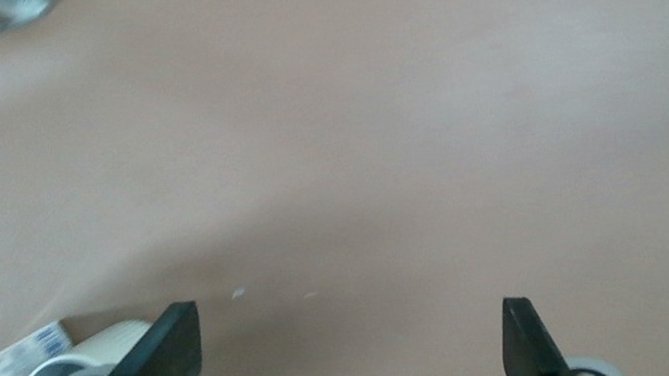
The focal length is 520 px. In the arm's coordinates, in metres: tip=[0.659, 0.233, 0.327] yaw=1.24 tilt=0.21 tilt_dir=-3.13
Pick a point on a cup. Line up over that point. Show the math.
Cup: at (95, 358)
Where the gripper would land: (396, 211)
Error right in the image ≈ -0.244 m
Error up in the image ≈ -0.110 m
Image right, in the arm's axes = (cos(yaw), sin(yaw)) = (cos(1.24), sin(1.24)) = (0.325, 0.946)
Image up, in the arm's axes = (-sin(yaw), cos(yaw)) = (-0.946, 0.325)
Move = error right × image right + error up × image up = -0.244 × (0.325, 0.946) + (-0.110) × (-0.946, 0.325) = (0.025, -0.267) m
New position = tip + move = (0.659, 0.233) + (0.025, -0.267) = (0.684, -0.034) m
Distance to move = √(0.025² + (-0.267)²) = 0.268 m
Lined up before the move (within 0.02 m)? 0.268 ≥ 0.02, so no
